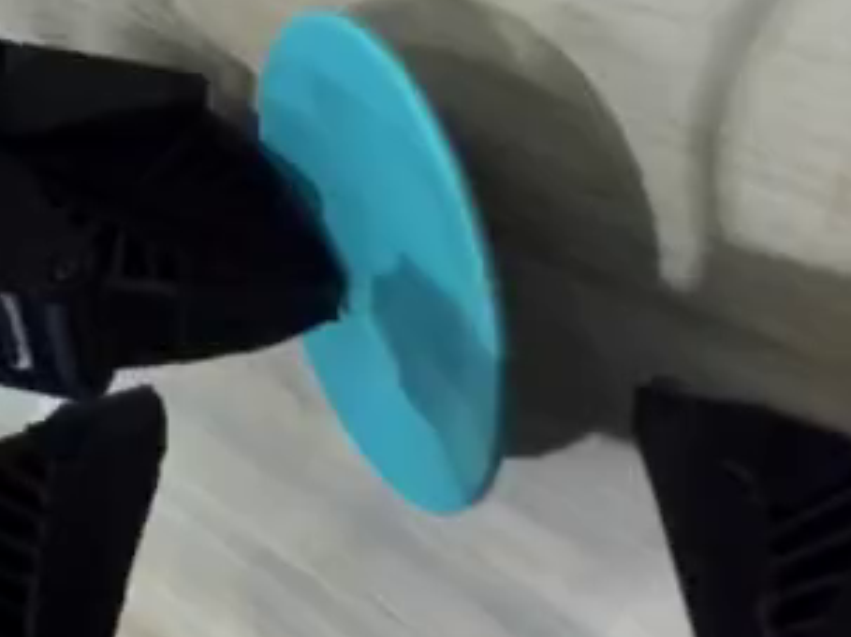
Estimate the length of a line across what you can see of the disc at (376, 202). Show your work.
Real size ≈ 10.9 cm
Opposite edges: (335, 13), (443, 512)
Size in the image = sqrt((443 - 335)^2 + (512 - 13)^2) = 511 px
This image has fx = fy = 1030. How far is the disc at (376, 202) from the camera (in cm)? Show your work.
Depth = focal length * real size / size in the image = 1030 * 10.9 / 511 = 22.0 cm
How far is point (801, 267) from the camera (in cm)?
19.1
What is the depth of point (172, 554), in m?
0.400
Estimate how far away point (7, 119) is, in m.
0.245
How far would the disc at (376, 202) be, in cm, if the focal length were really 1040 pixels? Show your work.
Depth = focal length * real size / size in the image = 1040 * 10.9 / 511 = 22.2 cm
